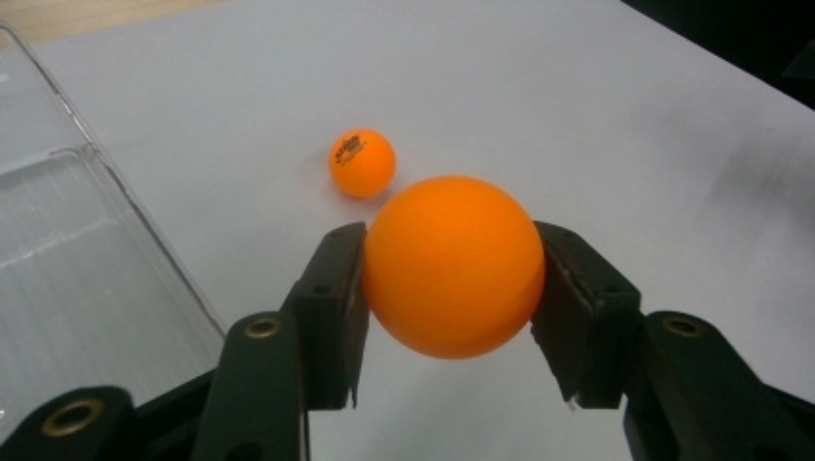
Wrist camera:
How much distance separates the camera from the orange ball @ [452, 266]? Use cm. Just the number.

7.0

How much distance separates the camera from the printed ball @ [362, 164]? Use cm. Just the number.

23.2

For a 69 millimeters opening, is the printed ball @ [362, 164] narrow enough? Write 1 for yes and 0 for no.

1

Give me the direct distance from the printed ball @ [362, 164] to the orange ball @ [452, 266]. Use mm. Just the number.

171

